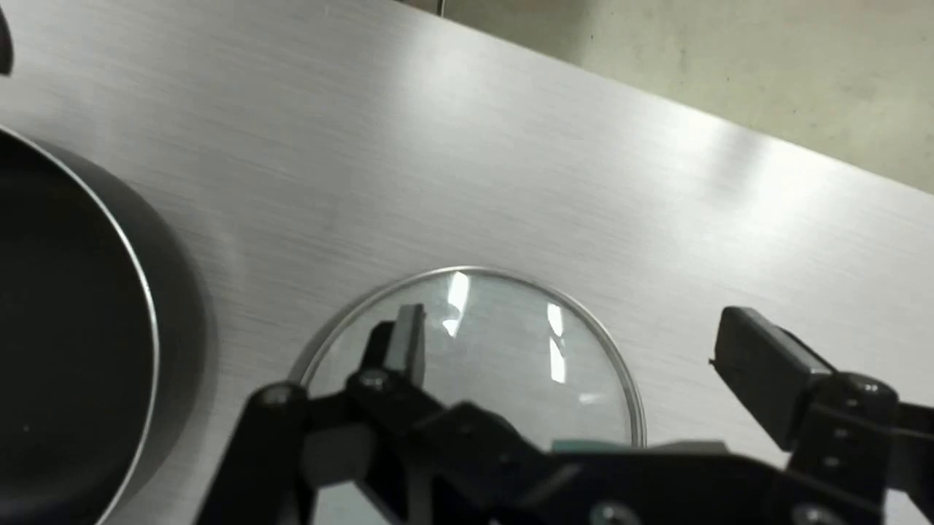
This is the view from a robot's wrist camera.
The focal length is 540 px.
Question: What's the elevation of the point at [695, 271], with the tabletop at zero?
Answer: Its height is 0 mm.

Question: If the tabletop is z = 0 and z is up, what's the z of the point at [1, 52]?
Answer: Its height is 70 mm.

